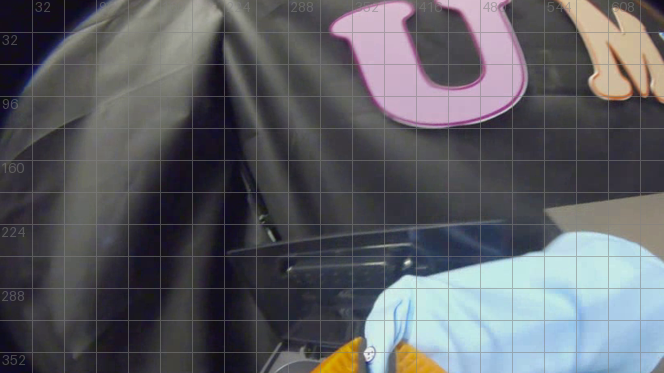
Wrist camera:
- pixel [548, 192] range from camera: 32.8 cm
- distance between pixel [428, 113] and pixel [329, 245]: 27.7 cm
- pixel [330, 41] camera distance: 40.4 cm
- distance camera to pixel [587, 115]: 25.8 cm
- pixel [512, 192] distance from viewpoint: 35.8 cm
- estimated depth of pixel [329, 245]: 27.7 cm
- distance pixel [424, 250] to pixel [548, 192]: 29.0 cm
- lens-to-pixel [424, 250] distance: 22.6 cm
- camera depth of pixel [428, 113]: 38.5 cm
